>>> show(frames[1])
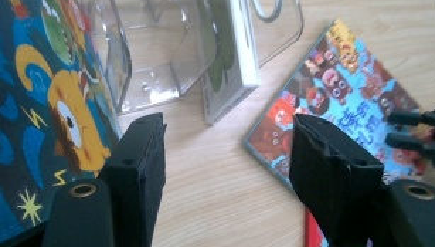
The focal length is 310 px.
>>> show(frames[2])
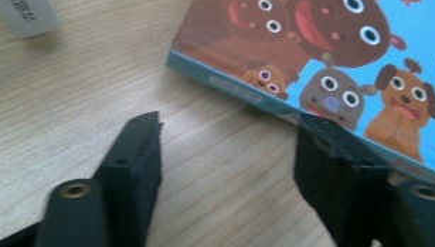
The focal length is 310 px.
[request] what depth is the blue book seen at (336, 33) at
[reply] Approximately 12.5cm
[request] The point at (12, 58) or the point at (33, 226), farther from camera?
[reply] The point at (12, 58)
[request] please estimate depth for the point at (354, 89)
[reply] Approximately 11.8cm
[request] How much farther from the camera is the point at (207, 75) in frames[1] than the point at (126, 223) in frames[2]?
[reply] 28.7cm
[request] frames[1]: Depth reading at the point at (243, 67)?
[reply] Approximately 25.8cm
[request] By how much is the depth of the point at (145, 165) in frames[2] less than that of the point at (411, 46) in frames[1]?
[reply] 50.9cm
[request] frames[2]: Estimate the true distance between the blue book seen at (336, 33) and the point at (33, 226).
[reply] Approximately 12.1cm
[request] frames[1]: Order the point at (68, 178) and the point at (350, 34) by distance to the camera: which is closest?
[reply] The point at (68, 178)
